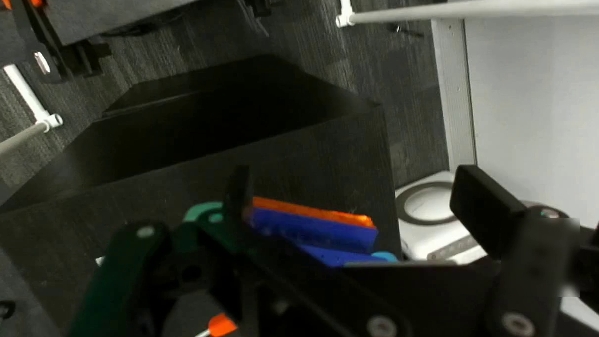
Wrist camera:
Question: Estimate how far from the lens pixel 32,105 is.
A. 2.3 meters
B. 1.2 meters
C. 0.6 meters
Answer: B

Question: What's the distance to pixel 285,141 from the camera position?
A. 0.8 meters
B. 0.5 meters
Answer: B

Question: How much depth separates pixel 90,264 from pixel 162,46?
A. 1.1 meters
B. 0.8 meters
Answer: B

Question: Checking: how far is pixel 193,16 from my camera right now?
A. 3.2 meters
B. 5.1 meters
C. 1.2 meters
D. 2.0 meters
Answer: C

